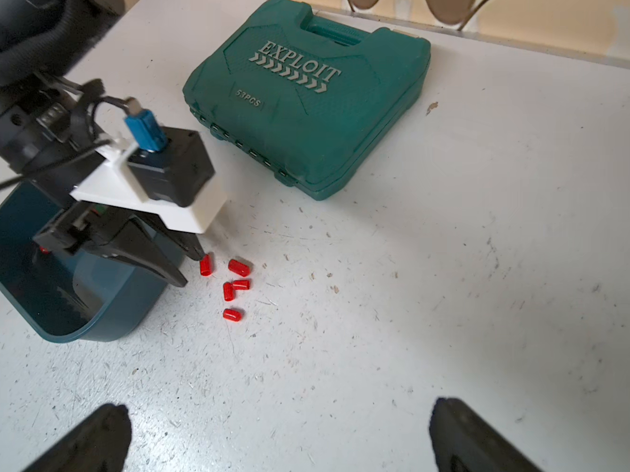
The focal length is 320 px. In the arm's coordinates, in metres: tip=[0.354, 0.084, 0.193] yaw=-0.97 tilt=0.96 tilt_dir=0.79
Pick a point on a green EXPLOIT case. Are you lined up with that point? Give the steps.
Green EXPLOIT case: pixel (305, 88)
Going straight down, the gripper lands at: (334, 421)
Offset right in the picture ≈ -0.002 m
Offset up in the picture ≈ 0.296 m
Picture right, in the arm's axes = (cos(yaw), sin(yaw)) = (cos(-0.97), sin(-0.97)) = (0.565, -0.825)
Picture up, in the arm's axes = (-sin(yaw), cos(yaw)) = (0.825, 0.565)
Move = offset right × picture right + offset up × picture up = -0.002 × (0.565, -0.825) + 0.296 × (0.825, 0.565) = (0.243, 0.169) m
Goal = tip + move = (0.354, 0.084) + (0.243, 0.169) = (0.597, 0.253) m
Length of the move = √(0.243² + 0.169²) = 0.296 m
Lined up (within 0.02 m)? 0.296 ≥ 0.02, so no
